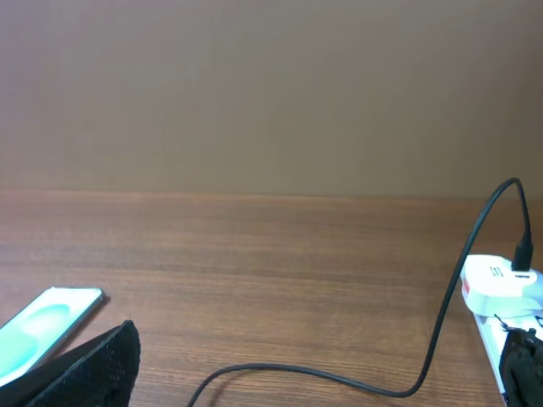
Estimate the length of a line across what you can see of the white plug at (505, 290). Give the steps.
True size ≈ 5.3 cm
Endpoints: (505, 260), (505, 317)
Size in the image = 317 - 260 = 57 px
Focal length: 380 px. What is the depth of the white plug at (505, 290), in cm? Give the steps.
Distance = focal length · true size / size in the image = 380 · 5.3 / 57 = 35.3 cm
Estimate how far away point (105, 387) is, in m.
0.08
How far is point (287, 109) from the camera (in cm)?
59.6
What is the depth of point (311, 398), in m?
0.29
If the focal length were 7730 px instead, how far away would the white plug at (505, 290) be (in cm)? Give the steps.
Distance = focal length · true size / size in the image = 7730 · 5.3 / 57 = 718.8 cm
